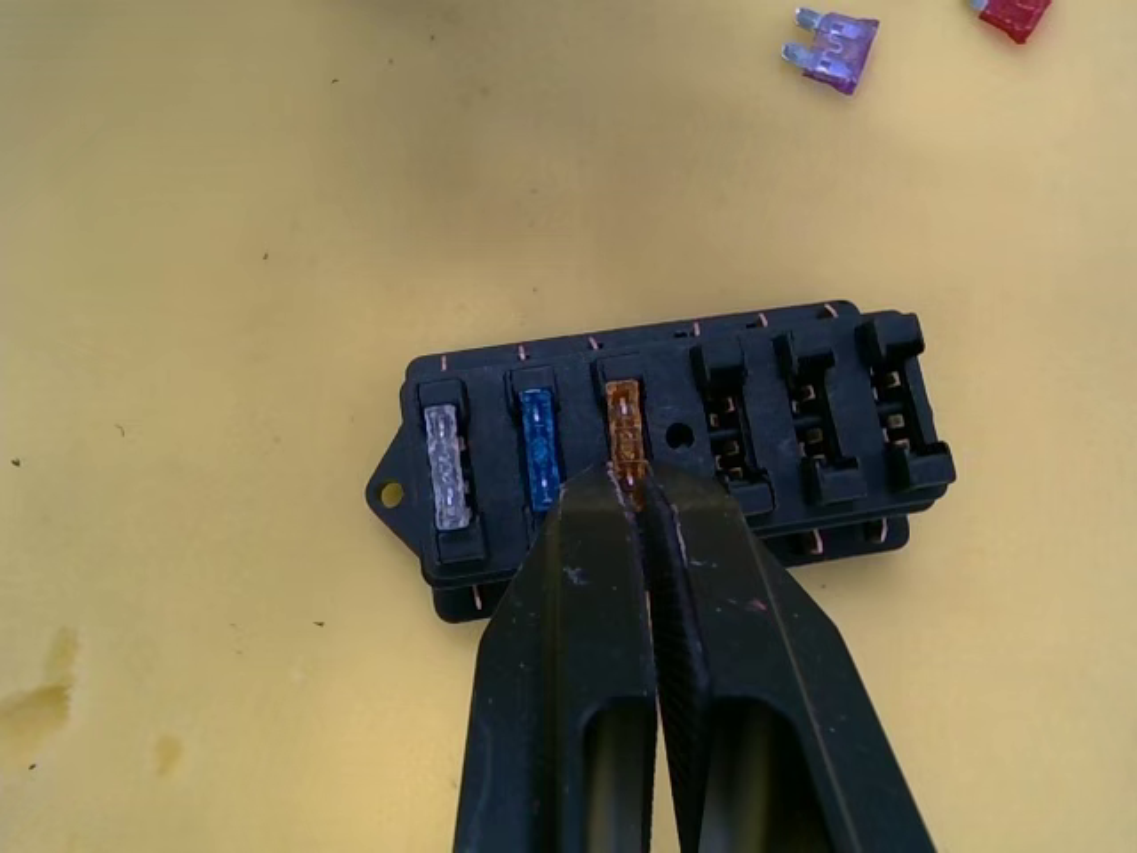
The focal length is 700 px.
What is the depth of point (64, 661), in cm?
12.5
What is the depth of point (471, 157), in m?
0.151
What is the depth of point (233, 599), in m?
0.129
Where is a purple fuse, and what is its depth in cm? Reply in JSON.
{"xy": [835, 61], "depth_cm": 15.8}
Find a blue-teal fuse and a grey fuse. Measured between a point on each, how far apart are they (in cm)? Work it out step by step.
Blue-teal fuse: at (539, 425), depth ≈ 11.6 cm
Grey fuse: at (452, 514), depth ≈ 11.1 cm
Difference across the image ≈ 2.0 cm
Depth difference = 11.6 − 11.1 = 0.5 cm
Straight-line distance = √(difference across the image² + depth difference²) = √(2.0² + 0.5²) = 2.1 cm
